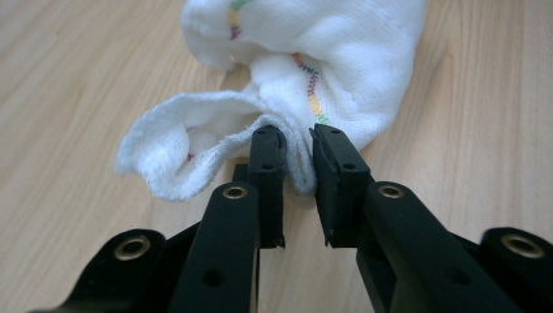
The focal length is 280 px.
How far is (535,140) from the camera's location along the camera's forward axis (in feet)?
0.462

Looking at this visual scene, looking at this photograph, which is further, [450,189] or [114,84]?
[114,84]

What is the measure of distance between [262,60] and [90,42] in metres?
0.161

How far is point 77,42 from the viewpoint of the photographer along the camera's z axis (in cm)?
22.8

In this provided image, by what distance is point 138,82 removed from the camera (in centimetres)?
19.7

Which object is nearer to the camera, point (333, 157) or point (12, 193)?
point (333, 157)

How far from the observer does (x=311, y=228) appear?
13.7 cm

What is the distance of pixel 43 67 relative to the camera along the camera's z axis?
22.1 centimetres

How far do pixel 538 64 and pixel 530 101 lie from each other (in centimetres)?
2.7

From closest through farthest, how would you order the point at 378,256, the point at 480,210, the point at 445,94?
the point at 378,256 < the point at 480,210 < the point at 445,94

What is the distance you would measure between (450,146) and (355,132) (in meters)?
0.058

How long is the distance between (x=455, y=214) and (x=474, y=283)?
99mm

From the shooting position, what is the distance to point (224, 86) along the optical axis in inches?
7.27

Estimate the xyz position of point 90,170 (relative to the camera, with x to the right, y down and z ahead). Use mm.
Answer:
(-113, 8, 171)

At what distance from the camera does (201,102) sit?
0.113 metres

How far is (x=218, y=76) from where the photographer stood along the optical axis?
19.0 cm

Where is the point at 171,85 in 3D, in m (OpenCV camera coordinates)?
(-0.072, -0.049, 0.192)

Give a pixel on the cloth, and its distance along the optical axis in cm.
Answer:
[294,98], 13.6 cm
